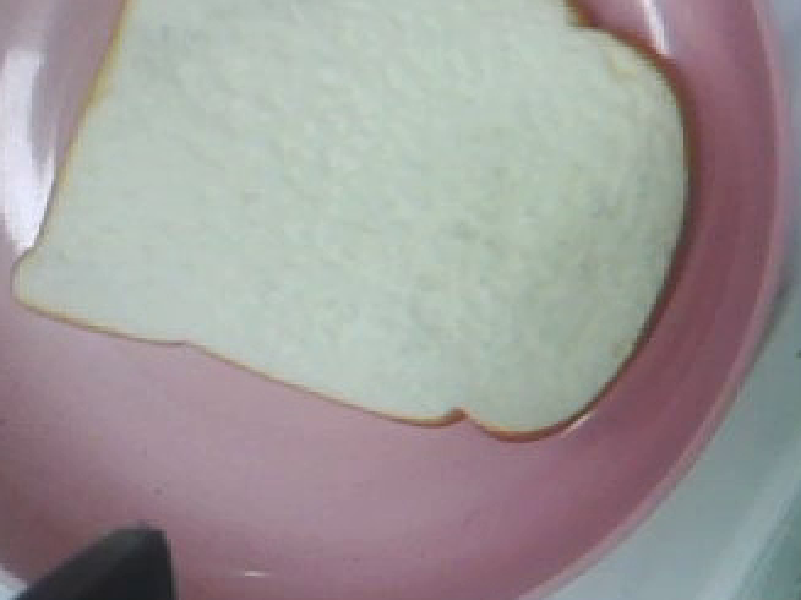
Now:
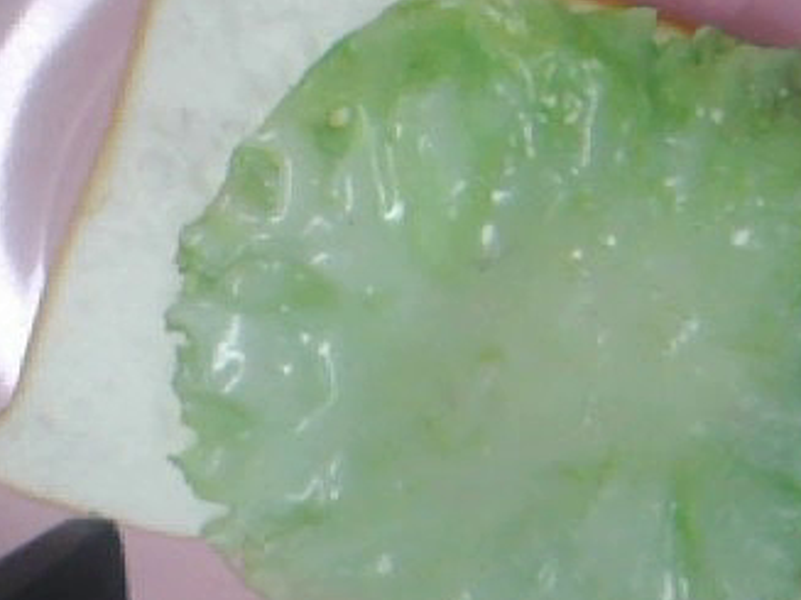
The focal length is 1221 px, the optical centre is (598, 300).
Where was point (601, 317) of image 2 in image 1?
[463, 169]
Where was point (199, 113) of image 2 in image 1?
[175, 30]
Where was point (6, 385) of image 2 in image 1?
[26, 243]
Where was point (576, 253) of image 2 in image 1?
[444, 124]
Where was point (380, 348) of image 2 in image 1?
[306, 190]
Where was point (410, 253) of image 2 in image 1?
[326, 122]
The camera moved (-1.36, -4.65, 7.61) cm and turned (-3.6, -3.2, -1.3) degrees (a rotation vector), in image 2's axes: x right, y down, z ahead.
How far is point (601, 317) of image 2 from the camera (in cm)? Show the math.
Match in image 1: (463, 169)
Lens distortion: small
Without the rotation = (463, 169) rotated by (3.6, 3.2, 1.3) degrees = (535, 89)
Disparity in y = 89 − 317 = -228 px
Pixels from centre = 89 − 300 = -211 px
Depth = (focal length × move down − pixels from centre × move ahead) / disparity = (1221 × (-4.65) − (-211) × 7.61) / (-228) = (-5677.65 − (-1605.71)) / (-228) = -4071.94 / (-228) = 17.9 cm
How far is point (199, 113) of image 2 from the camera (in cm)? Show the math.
Match in image 1: (175, 30)
Lens distortion: small
Without the rotation = (175, 30) rotated by (3.6, 3.2, 1.3) degrees = (251, -55)
Disparity in y = -55 − 113 = -168 px
Pixels from centre = -55 − 300 = -355 px
Depth = (focal length × move down − pixels from centre × move ahead) / disparity = (1221 × (-4.65) − (-355) × 7.61) / (-168) = (-5677.65 − (-2701.55)) / (-168) = -2976.1 / (-168) = 17.7 cm
